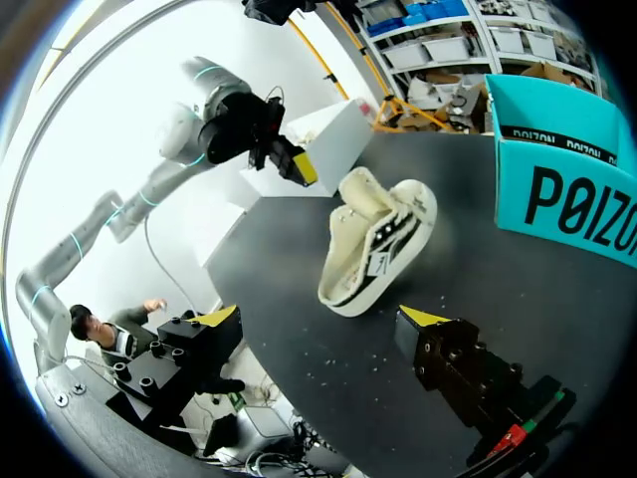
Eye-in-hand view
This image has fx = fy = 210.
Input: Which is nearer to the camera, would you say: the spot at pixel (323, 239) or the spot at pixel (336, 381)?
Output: The spot at pixel (336, 381) is the nearer one.
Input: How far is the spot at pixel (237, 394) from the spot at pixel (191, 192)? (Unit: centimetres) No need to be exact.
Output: roughly 152 cm
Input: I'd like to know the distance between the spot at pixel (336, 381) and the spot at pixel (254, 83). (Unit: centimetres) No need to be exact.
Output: I get 198 cm.
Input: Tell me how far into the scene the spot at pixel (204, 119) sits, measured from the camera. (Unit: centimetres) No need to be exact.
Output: Close to 26 cm.
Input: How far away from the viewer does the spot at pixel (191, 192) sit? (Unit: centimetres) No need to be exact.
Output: It's about 133 cm away.
